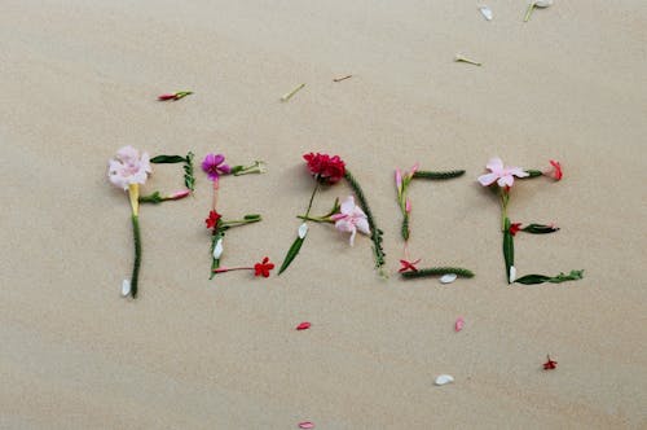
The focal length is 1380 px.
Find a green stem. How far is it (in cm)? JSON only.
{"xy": [136, 255], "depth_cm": 154.2}
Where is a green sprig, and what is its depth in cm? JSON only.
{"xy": [370, 219], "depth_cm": 157.2}
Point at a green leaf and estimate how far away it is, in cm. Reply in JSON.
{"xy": [438, 272], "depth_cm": 153.7}
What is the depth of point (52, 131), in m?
1.63
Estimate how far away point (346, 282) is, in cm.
153.6
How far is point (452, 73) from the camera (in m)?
1.68
